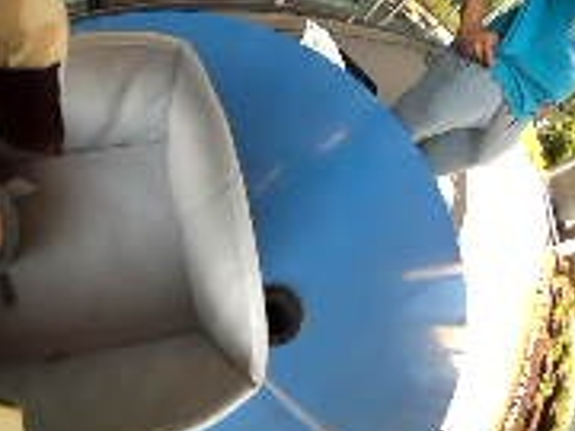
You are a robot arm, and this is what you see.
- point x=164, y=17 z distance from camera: 0.300 metres
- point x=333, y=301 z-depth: 0.320 metres
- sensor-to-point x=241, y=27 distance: 0.371 metres
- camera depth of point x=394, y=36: 2.343 metres
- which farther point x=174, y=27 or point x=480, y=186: point x=480, y=186
